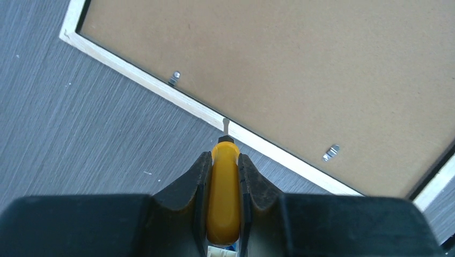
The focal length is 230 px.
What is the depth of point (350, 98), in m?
0.242
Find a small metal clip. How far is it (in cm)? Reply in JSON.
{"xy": [330, 152], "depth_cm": 25.7}
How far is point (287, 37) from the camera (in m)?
0.236
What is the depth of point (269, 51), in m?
0.241
